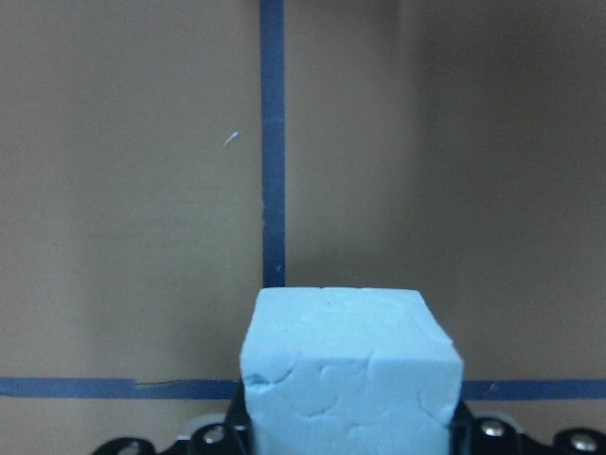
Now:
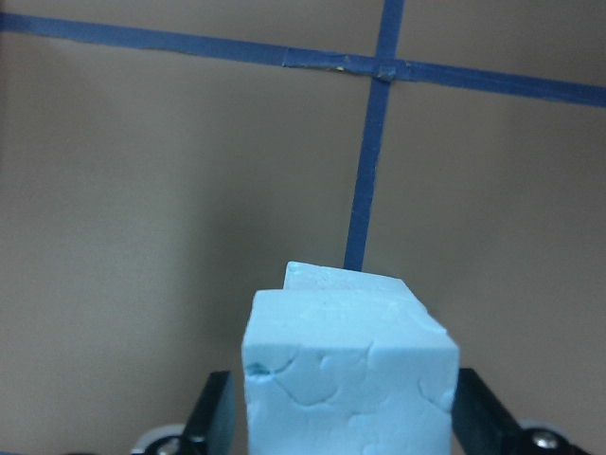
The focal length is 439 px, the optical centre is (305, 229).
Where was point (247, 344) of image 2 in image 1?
moved
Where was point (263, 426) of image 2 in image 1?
moved
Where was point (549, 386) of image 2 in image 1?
out of view
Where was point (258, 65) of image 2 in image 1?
out of view
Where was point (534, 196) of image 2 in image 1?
out of view
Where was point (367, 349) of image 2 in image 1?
moved
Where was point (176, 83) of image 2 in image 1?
out of view
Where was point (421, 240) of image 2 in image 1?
out of view
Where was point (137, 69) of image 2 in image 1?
out of view
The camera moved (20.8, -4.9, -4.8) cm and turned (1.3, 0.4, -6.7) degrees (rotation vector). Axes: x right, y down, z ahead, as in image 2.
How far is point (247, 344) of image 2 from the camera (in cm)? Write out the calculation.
In image 1: it moved, so can't triangulate
Depth ≈ 13.1 cm
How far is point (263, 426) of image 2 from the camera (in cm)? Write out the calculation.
In image 1: it moved, so can't triangulate
Depth ≈ 12.9 cm
